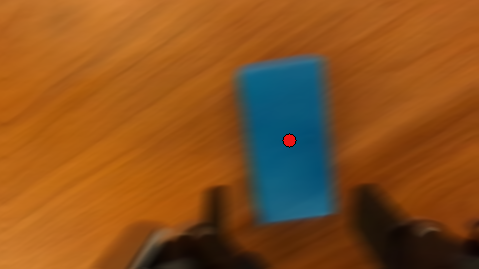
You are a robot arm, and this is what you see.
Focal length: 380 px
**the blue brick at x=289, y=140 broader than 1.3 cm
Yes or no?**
Yes

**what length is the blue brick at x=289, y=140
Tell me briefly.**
About 6.8 cm, I think.

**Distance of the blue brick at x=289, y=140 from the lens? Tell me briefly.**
Estimated at 15.2 cm.

